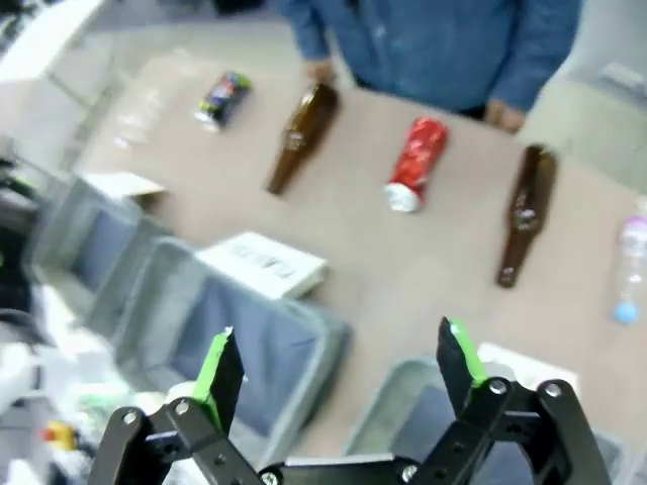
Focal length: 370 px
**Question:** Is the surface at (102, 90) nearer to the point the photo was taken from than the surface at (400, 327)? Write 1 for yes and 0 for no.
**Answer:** 0

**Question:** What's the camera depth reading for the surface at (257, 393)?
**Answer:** 471 mm.

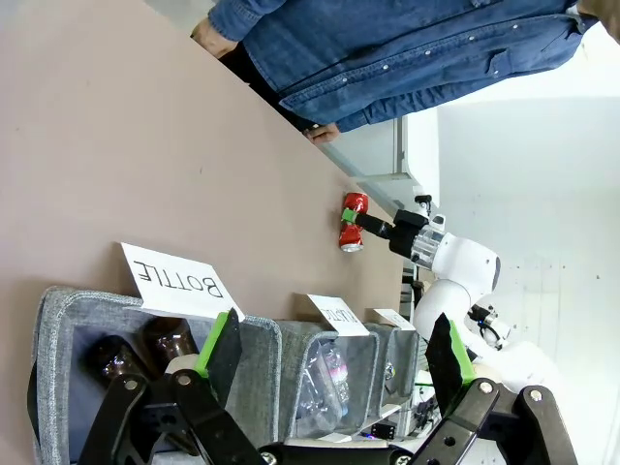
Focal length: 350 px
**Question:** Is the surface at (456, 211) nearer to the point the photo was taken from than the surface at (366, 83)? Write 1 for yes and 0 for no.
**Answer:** 0

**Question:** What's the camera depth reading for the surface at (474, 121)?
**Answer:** 2732 mm.

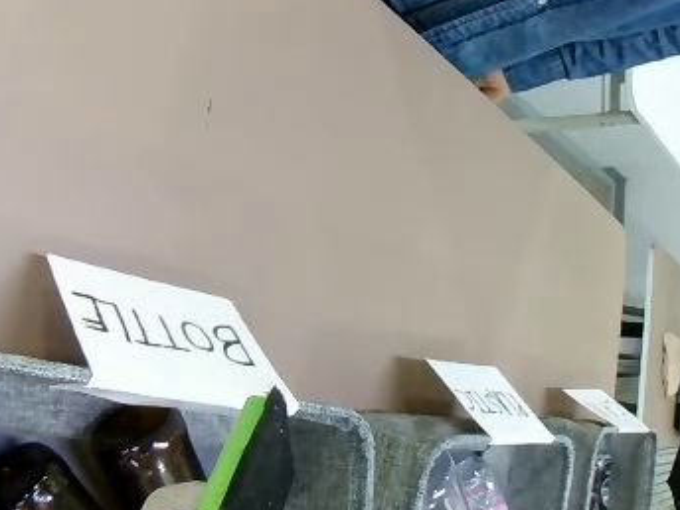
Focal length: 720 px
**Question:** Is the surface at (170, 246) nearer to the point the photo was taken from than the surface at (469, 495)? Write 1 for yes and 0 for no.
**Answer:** 1

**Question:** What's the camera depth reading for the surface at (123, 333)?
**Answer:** 346 mm.

